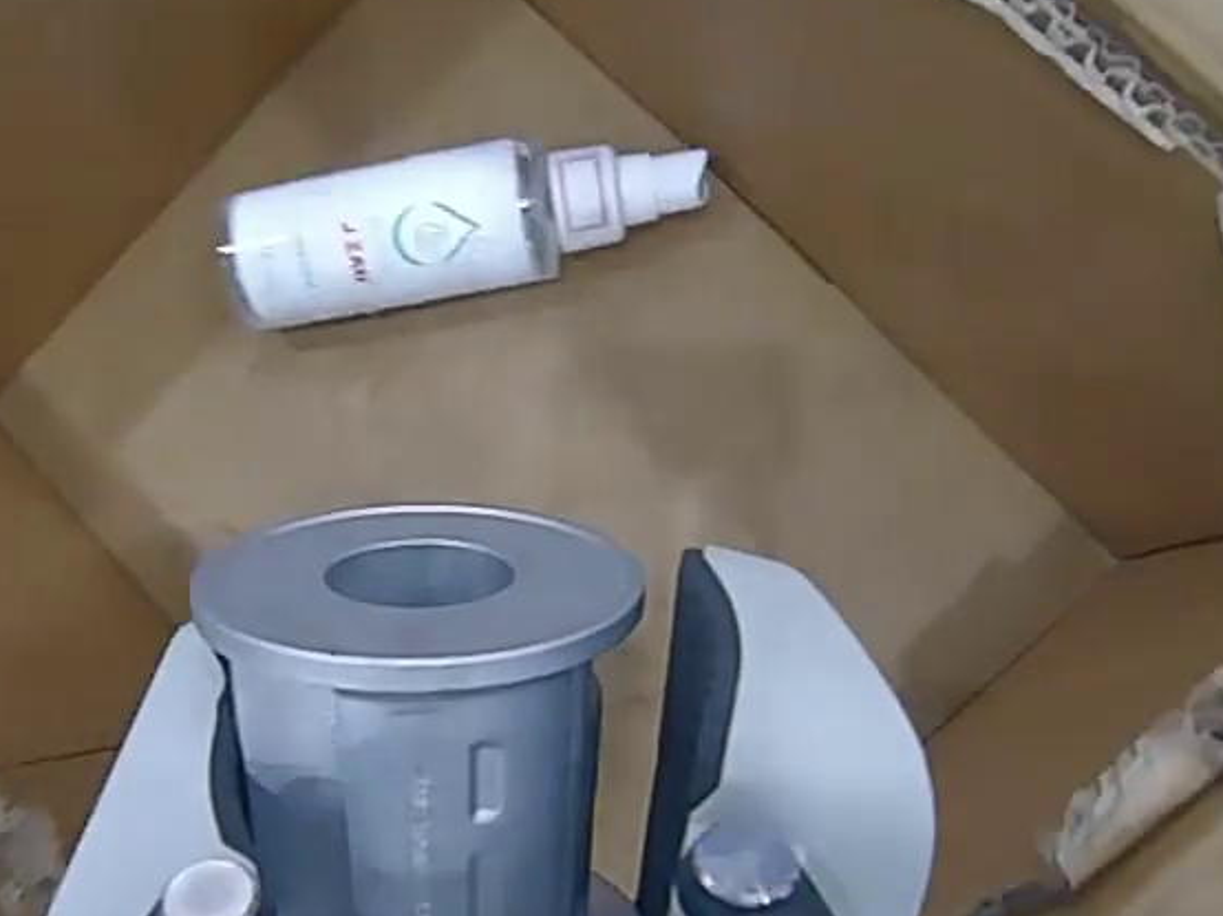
If a sonar at the camera pinged, whose echo would come back first, the grey metal cylinder at (411, 654) or the white bottle at (480, 217)?
the grey metal cylinder
If a loop walks image rows from top to bottom, which of the white bottle at (480, 217) or the grey metal cylinder at (411, 654) does it hit last?
the grey metal cylinder
Which vertical edge of the frame is not the closest one to the grey metal cylinder at (411, 654), right or left?
right
Suppose a lens blur is added that grows stronger with distance from the camera. Which of the grey metal cylinder at (411, 654) or the white bottle at (480, 217) would be less blurred?
the grey metal cylinder
Sweeping sideways from the photo's centre, which direction gets you to the edge without ever passing the grey metal cylinder at (411, 654), right or left?
right
